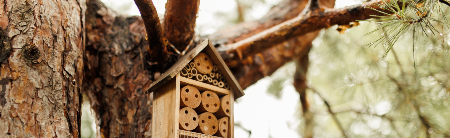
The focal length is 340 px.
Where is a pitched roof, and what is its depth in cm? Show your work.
Pixel: (188, 58)
Edges: (145, 86), (227, 67)
Size in the image = sqrt((227 - 145)^2 + (86 - 67)^2) = 84 px
Actual size ≈ 17.0 cm
Distance from the camera = focal length * actual size / size in the image = 340 * 17.0 / 84 = 68.8 cm
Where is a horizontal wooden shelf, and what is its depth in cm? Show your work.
Pixel: (204, 86)
Edges: (179, 79), (229, 93)
Size in the image = sqrt((229 - 179)^2 + (93 - 79)^2) = 52 px
Actual size ≈ 10.1 cm
Distance from the camera = focal length * actual size / size in the image = 340 * 10.1 / 52 = 66.0 cm
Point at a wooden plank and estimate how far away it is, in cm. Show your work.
Pixel: (175, 68)
Edges: (146, 93), (208, 41)
Size in the image = sqrt((208 - 146)^2 + (93 - 41)^2) = 81 px
Actual size ≈ 15.4 cm
Distance from the camera = focal length * actual size / size in the image = 340 * 15.4 / 81 = 64.6 cm
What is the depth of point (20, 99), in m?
0.561
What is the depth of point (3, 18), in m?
0.598
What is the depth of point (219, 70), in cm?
72.5
